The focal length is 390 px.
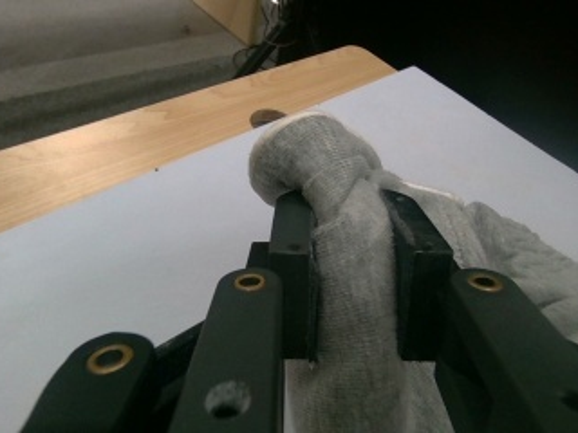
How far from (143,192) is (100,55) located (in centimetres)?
155.9

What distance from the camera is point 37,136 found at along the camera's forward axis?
126.4 cm

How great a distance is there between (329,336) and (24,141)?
1.448 metres

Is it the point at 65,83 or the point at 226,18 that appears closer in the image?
the point at 65,83

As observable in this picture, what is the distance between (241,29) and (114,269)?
73.03 inches

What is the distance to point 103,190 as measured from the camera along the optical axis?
0.307m

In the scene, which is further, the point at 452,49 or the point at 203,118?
the point at 452,49

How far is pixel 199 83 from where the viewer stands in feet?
5.238

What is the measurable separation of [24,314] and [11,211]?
0.345 feet

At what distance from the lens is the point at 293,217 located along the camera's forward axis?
0.093 meters

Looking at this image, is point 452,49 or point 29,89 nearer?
point 452,49

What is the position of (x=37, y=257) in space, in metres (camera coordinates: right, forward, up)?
(-0.166, 0.263, -0.027)

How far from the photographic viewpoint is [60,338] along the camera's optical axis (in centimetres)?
23.3

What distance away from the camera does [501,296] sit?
6.8cm

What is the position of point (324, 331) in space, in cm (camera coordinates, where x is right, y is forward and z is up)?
(0.8, 8.7, -2.5)

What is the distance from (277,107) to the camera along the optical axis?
0.454m

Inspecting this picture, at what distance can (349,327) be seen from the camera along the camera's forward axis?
3.31 inches
